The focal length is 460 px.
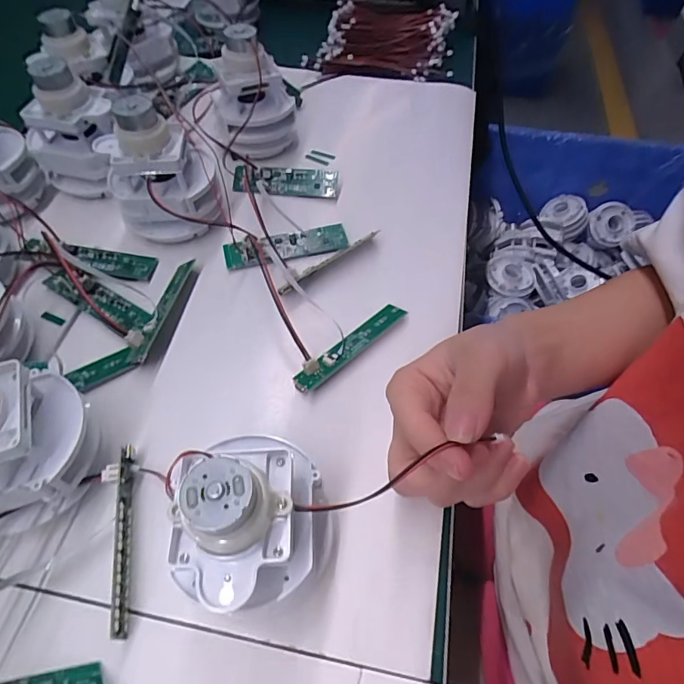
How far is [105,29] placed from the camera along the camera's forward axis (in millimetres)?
412

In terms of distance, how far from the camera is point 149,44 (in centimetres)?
42.7

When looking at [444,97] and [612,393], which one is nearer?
[612,393]

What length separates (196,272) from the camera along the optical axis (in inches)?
12.37

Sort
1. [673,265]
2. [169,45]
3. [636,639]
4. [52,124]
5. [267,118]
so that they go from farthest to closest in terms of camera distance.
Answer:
[169,45] → [267,118] → [52,124] → [673,265] → [636,639]

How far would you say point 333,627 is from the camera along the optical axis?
0.659ft

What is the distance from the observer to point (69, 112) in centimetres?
31.6

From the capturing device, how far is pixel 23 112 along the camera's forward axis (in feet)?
1.039

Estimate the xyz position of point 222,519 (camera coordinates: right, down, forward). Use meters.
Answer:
(-0.038, 0.057, 0.146)

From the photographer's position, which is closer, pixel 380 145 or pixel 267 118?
pixel 267 118

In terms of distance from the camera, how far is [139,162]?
285 mm

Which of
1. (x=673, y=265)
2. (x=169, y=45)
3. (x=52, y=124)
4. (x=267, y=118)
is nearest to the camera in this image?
(x=673, y=265)

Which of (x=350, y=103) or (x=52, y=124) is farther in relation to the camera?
(x=350, y=103)

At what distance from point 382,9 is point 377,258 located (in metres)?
0.398

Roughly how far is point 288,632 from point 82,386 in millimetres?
173

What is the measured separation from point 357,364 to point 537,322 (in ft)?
0.349

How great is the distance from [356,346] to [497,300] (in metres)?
0.396

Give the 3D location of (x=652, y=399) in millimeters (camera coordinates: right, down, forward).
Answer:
(165, 30, 239)

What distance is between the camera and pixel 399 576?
0.214m

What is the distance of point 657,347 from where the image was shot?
252 millimetres

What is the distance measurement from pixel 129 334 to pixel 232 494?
0.157 metres

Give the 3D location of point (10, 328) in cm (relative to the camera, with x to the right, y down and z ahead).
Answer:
(-18.9, -0.7, 26.2)

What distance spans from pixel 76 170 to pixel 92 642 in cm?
30.5
